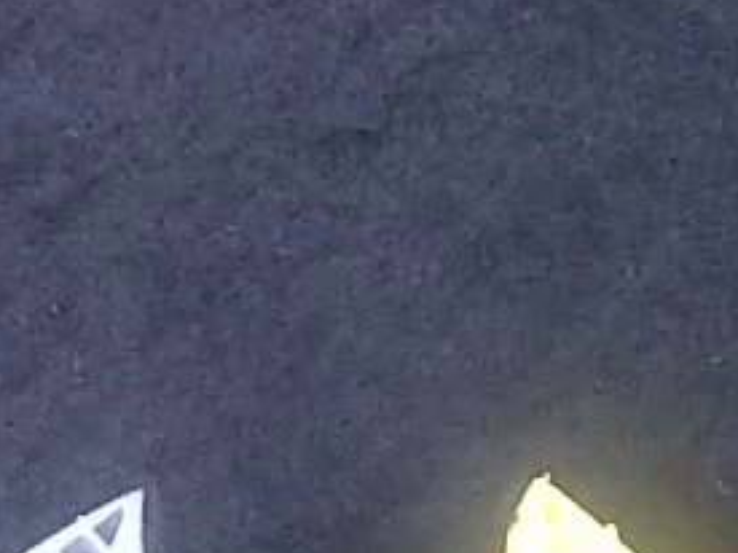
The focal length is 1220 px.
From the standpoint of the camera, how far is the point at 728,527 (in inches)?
7.13

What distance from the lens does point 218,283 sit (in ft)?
0.565

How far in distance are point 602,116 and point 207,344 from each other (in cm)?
6.8

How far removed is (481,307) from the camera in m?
0.179

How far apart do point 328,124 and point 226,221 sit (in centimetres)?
2.1

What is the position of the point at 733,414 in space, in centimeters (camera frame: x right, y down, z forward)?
(5.4, 2.1, 18.4)

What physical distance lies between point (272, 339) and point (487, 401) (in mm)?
32

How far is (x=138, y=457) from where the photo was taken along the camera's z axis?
0.167 meters

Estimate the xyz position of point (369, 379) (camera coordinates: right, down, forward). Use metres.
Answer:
(0.000, 0.015, 0.174)

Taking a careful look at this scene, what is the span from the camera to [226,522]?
168mm

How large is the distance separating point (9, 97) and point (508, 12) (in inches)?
2.91

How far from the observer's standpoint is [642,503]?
17.9cm

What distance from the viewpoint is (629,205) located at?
0.185 metres

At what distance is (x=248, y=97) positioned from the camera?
176mm

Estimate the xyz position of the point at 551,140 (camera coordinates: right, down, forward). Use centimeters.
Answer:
(2.7, -2.0, 18.4)

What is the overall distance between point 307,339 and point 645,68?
66 millimetres

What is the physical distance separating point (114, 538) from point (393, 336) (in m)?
0.061

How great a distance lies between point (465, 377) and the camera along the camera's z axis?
177mm
